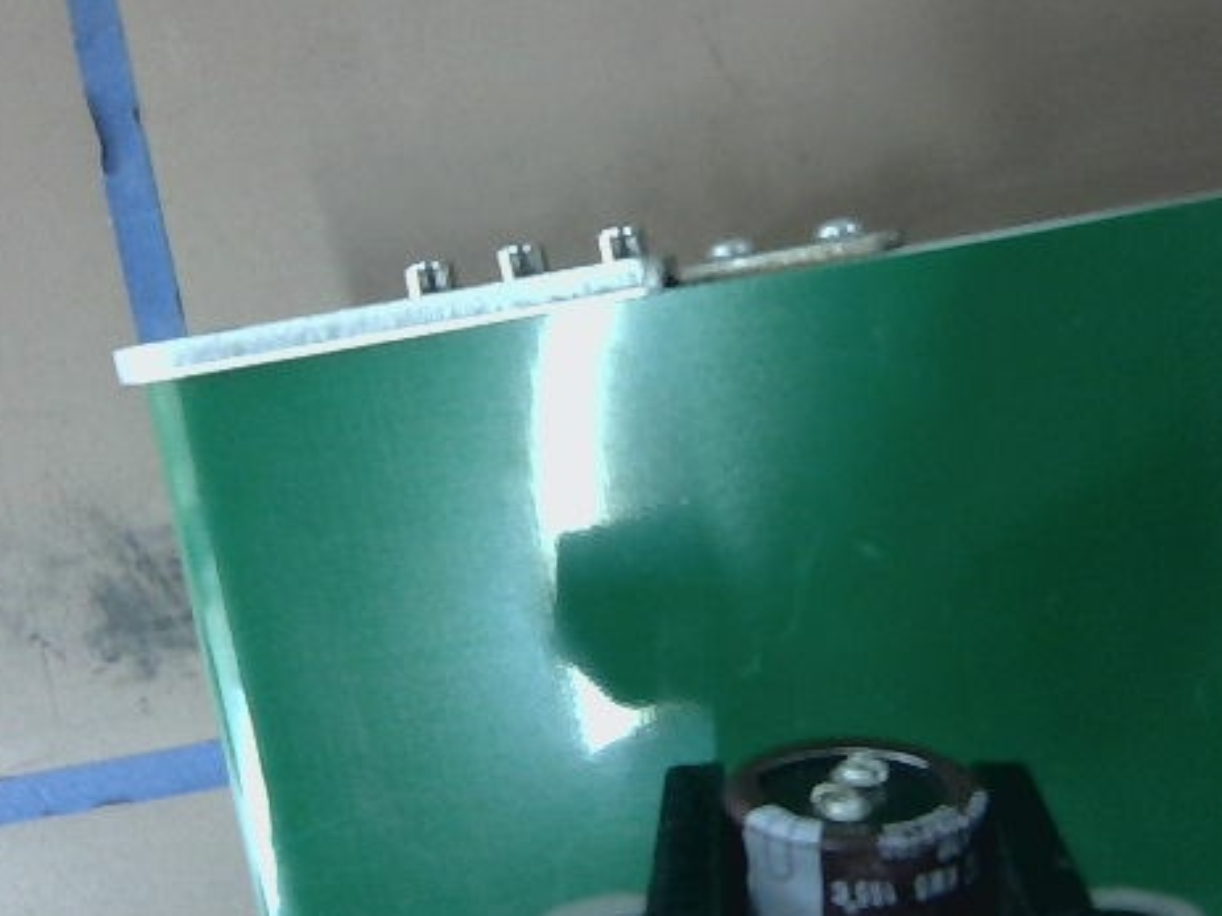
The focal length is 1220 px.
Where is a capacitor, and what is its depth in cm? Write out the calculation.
Pixel: (861, 832)
Edge pixels: (748, 886), (988, 886)
Span in the image = 988 - 748 = 240 px
Physical span ≈ 2.7 cm
Distance from the camera = focal length * physical span / span in the image = 1220 * 2.7 / 240 = 13.7 cm
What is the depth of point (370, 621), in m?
0.177
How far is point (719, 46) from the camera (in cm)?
23.4
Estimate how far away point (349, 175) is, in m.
0.240
